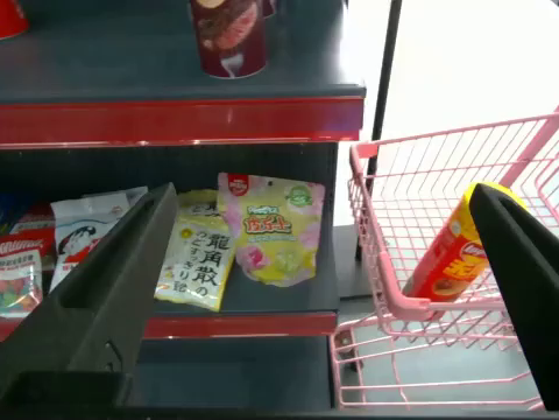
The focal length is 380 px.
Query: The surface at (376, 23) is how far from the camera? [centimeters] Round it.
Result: about 258 centimeters
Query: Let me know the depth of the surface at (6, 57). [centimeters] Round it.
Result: about 43 centimeters
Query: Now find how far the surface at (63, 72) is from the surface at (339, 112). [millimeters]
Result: about 280 millimeters
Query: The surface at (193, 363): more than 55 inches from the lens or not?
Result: no
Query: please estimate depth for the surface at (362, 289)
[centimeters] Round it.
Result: about 125 centimeters
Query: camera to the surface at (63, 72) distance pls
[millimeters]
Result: about 391 millimeters
